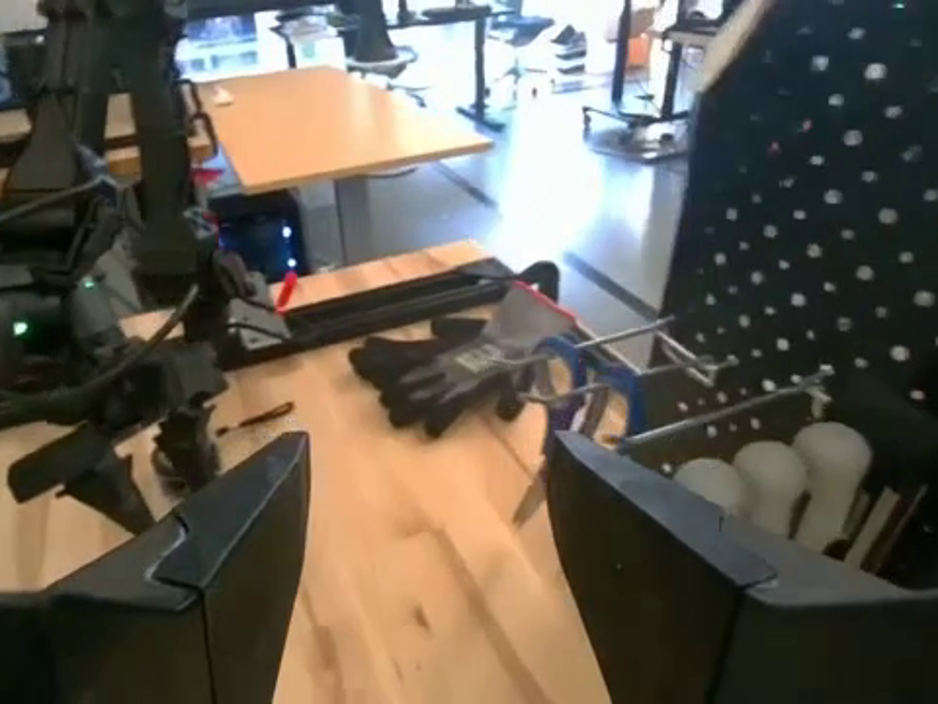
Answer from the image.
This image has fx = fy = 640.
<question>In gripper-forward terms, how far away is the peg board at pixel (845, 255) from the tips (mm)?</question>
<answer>approx. 177 mm</answer>
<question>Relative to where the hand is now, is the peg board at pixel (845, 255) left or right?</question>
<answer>right</answer>
